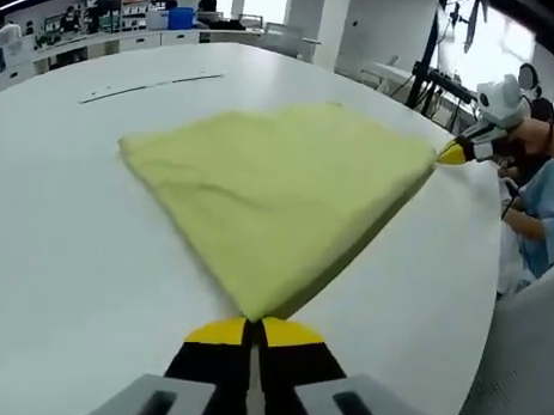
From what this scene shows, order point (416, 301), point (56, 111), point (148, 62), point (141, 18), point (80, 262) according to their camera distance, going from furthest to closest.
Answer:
point (141, 18) > point (148, 62) > point (56, 111) > point (416, 301) > point (80, 262)

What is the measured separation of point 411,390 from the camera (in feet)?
0.318

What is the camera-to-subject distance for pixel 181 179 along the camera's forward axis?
181mm

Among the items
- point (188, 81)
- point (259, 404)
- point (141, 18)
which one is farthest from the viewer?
point (141, 18)

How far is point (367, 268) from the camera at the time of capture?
158mm

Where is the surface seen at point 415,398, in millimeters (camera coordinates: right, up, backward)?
(80, -103, -93)

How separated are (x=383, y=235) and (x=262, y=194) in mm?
99

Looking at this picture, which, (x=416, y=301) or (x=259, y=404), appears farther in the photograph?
(x=416, y=301)

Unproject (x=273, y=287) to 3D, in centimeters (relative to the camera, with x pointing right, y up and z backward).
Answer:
(-0.1, -4.2, -13.0)

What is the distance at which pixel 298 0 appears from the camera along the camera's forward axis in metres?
3.385

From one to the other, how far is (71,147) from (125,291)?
7.76 inches

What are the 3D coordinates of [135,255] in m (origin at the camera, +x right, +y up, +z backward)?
(-0.083, -0.028, -0.130)

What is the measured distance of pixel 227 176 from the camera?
19.4 centimetres

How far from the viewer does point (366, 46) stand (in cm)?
403.1

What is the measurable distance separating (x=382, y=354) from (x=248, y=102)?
34.8 centimetres

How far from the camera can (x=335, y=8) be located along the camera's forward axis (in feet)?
10.913

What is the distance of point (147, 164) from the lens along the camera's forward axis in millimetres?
193

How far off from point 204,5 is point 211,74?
176.40 inches

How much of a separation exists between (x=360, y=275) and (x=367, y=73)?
10.159ft

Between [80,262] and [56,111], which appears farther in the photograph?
[56,111]

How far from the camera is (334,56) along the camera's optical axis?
404.1 cm

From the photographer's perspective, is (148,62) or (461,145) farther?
(148,62)

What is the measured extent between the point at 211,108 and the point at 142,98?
11.8cm
